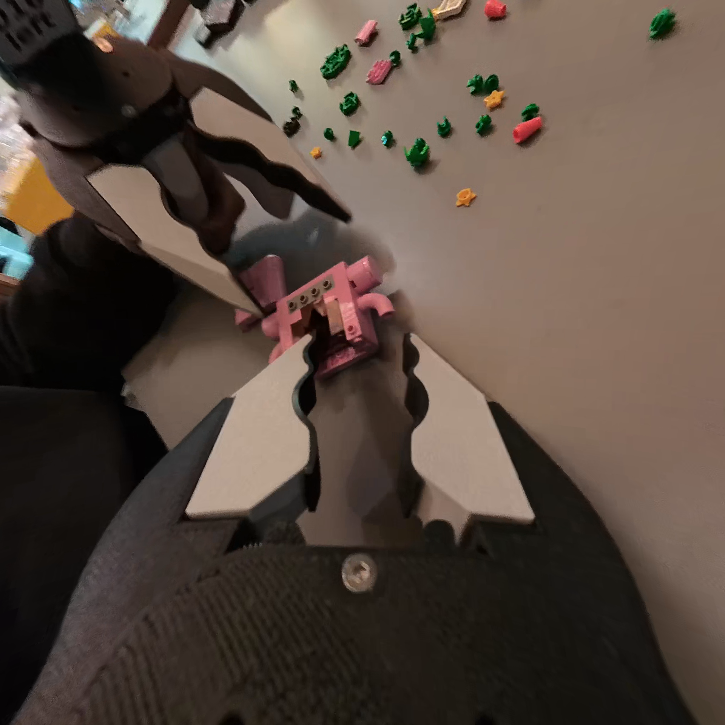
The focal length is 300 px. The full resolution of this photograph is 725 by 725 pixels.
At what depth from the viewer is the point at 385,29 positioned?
24.1 centimetres

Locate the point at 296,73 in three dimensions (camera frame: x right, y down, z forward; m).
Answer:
(-0.065, -0.284, 0.299)

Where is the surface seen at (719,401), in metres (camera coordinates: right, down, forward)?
(0.112, 0.012, 0.095)

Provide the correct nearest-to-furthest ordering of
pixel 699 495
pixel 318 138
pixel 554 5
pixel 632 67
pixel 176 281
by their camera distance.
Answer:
1. pixel 699 495
2. pixel 632 67
3. pixel 554 5
4. pixel 318 138
5. pixel 176 281

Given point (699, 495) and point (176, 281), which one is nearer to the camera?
point (699, 495)

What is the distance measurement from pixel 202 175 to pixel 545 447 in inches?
9.57

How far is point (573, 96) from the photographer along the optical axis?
14.6cm

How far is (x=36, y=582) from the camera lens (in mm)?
169

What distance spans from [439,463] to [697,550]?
0.287 feet

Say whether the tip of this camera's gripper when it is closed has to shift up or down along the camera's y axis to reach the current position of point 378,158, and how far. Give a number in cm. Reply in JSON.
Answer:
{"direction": "up", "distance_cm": 12.3}

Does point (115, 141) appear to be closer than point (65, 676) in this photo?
No

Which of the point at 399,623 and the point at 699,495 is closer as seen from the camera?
the point at 399,623

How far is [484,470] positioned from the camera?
0.234 ft

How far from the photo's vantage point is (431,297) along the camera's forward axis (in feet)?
0.52

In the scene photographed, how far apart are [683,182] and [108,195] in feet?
0.80

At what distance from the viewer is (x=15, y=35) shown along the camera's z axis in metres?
0.14

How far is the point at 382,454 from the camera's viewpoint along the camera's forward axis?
148 millimetres

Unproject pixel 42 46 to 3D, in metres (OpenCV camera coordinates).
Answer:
(-0.153, -0.151, 0.146)

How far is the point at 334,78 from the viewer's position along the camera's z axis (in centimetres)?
26.1

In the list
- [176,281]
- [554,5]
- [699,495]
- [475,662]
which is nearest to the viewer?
[475,662]

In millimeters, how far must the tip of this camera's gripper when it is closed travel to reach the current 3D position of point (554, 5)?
207

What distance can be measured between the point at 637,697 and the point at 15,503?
30.2 centimetres

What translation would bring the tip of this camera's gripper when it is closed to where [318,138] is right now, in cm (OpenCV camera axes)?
(-3.6, -16.9, 9.7)

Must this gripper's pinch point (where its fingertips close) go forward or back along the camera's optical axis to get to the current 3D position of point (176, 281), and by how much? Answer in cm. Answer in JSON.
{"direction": "forward", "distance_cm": 16.0}

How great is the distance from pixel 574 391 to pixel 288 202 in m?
0.19

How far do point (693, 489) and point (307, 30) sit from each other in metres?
0.47

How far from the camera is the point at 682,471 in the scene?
9.5 cm
